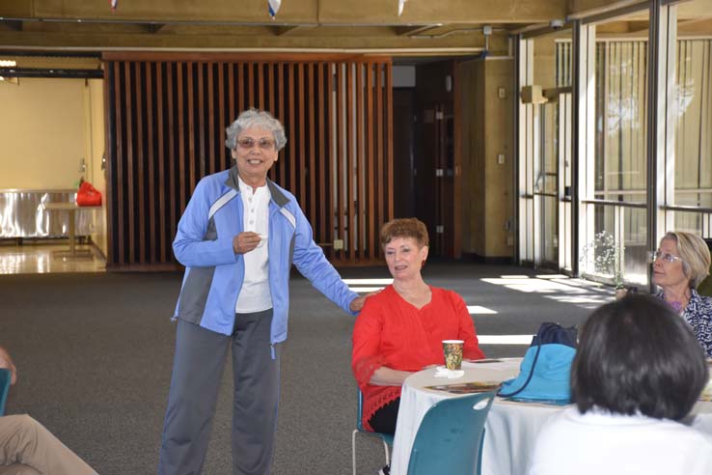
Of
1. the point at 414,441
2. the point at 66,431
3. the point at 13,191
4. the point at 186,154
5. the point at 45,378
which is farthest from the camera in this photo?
the point at 13,191

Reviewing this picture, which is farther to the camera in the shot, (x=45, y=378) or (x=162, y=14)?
(x=162, y=14)

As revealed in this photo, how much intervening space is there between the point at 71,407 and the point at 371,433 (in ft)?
10.2

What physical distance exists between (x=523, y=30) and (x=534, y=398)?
11948 millimetres

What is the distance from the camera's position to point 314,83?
51.3 ft

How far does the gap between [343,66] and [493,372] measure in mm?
11921

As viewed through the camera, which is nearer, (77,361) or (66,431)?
(66,431)

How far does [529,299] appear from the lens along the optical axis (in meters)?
11.7

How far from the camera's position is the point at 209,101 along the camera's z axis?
1518cm

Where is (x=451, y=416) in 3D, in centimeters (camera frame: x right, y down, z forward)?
(30, 56, 335)

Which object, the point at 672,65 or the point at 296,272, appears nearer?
the point at 672,65

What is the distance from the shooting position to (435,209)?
17438mm

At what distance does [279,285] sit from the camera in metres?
4.53

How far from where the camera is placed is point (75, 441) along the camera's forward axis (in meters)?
6.06

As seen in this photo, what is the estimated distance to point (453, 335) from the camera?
446 centimetres

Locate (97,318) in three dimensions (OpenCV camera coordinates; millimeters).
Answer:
(-2606, 813, 10797)

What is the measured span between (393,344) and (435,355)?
0.19 meters

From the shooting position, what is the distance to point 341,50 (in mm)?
15398

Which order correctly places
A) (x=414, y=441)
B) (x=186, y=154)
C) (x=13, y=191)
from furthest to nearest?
(x=13, y=191) > (x=186, y=154) > (x=414, y=441)

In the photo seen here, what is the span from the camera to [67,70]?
627 inches

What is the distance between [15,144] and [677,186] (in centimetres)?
1440

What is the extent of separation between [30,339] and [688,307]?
6.38m

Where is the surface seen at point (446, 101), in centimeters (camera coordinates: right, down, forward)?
(142, -213, 1678)
